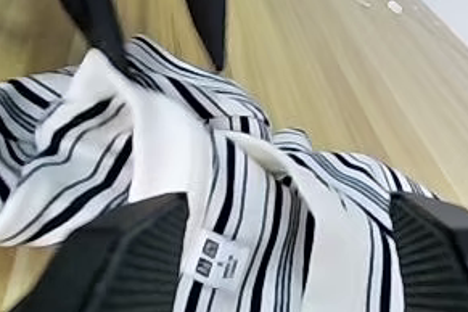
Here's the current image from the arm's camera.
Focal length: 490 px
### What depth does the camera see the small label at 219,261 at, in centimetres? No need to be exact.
Approximately 17 centimetres.

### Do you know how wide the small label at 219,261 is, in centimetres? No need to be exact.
2 centimetres

